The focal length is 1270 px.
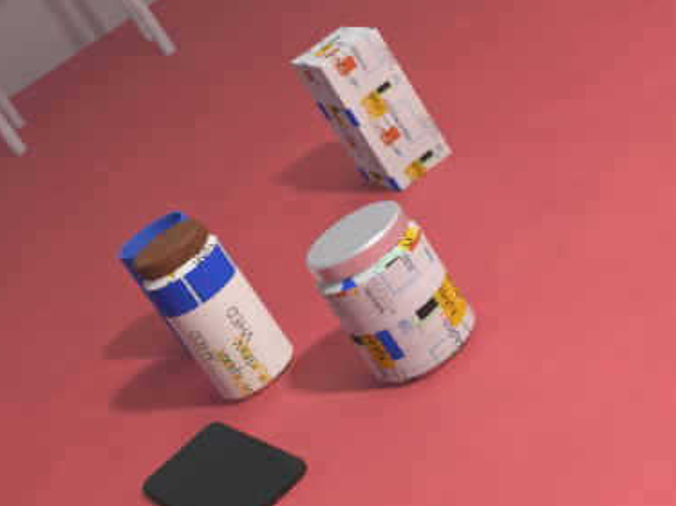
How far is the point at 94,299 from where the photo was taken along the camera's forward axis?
1449 millimetres

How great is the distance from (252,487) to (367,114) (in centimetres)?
43.0

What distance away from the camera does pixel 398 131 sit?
3.843ft

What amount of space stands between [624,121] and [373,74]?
24.3cm

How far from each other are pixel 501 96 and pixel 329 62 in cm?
20.5

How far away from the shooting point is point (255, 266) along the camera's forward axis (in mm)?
1234

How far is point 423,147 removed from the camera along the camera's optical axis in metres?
1.182

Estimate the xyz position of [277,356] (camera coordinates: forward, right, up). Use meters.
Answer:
(0.978, -0.046, -0.079)

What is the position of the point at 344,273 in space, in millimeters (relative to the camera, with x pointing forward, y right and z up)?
(826, 4, -13)

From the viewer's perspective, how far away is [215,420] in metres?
0.986

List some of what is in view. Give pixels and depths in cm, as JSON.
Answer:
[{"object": "box", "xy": [371, 107], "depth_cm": 115.8}, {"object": "phone", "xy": [225, 481], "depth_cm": 87.2}, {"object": "jar", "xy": [391, 293], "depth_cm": 82.6}]

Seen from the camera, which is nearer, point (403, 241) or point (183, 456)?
point (403, 241)

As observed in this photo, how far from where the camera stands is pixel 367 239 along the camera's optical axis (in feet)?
2.704

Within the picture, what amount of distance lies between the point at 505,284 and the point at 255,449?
0.209 meters

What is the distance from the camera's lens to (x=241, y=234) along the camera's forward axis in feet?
4.422

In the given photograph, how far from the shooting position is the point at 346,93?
1.148 meters

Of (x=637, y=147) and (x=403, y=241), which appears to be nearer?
(x=403, y=241)
